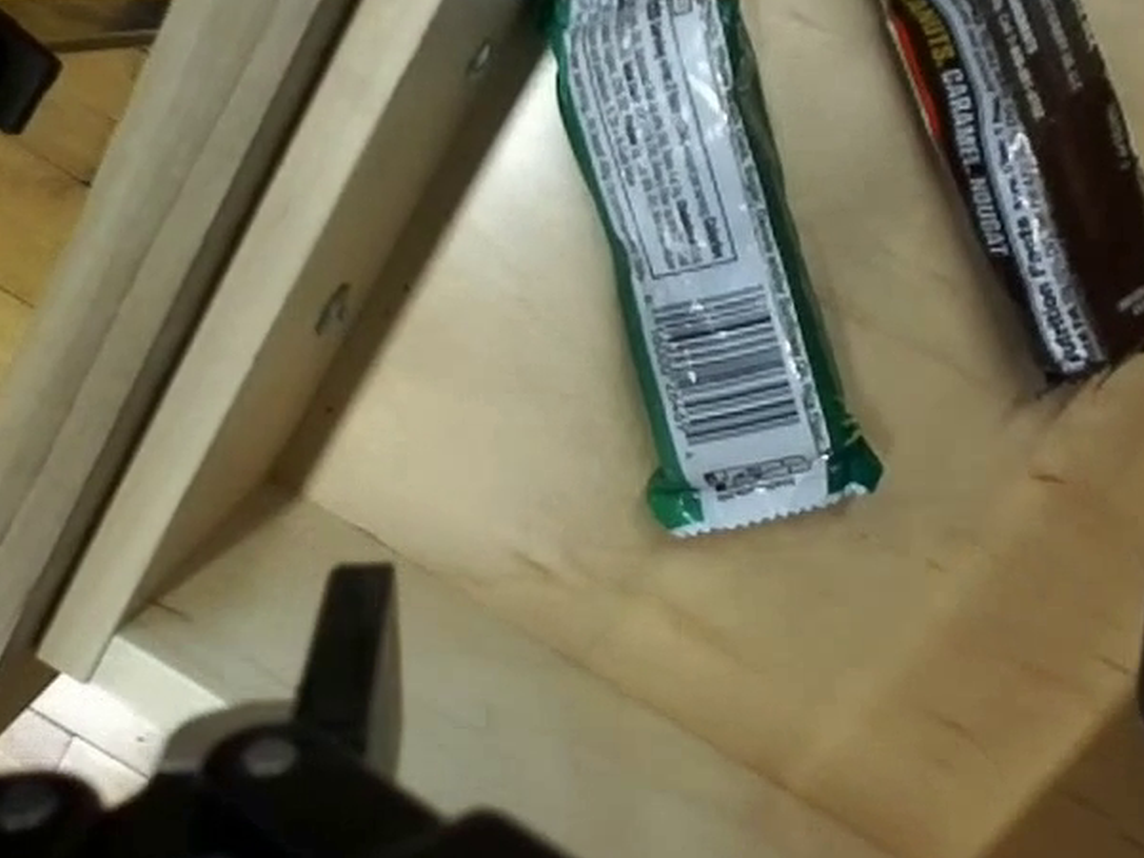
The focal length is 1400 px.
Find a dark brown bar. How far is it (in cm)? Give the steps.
Position in the image: (1013, 71)
Endpoints: (920, 103), (1094, 41)
Span in the image = √((1094 - 920)² + (103 - 41)²) = 185 px
True span ≈ 3.6 cm
Distance = focal length × true span / span in the image = 1400 × 3.6 / 185 = 27.2 cm
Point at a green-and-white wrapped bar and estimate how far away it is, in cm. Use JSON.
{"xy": [709, 223], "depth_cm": 28.6}
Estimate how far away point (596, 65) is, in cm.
28.4
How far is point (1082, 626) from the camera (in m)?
0.326
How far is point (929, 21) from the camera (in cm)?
27.4
